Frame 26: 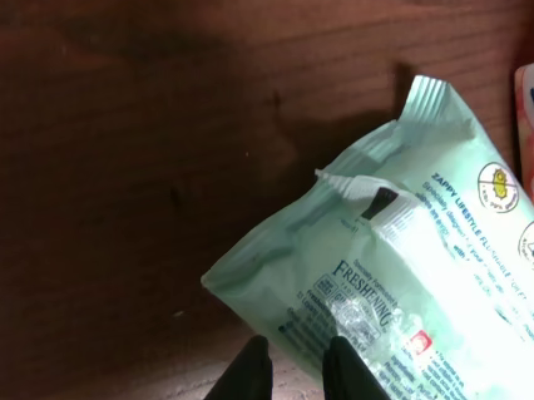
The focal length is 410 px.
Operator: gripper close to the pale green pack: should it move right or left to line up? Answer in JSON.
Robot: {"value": "right"}
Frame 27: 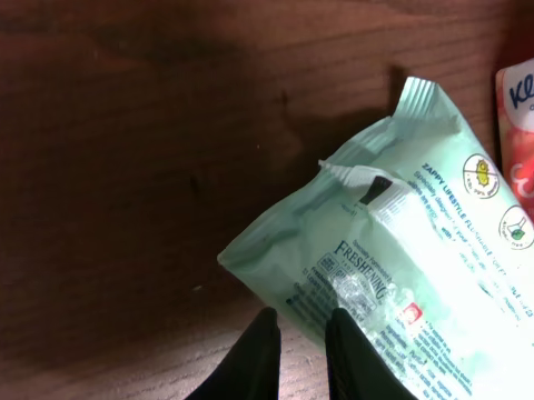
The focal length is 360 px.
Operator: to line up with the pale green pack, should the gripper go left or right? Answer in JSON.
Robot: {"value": "right"}
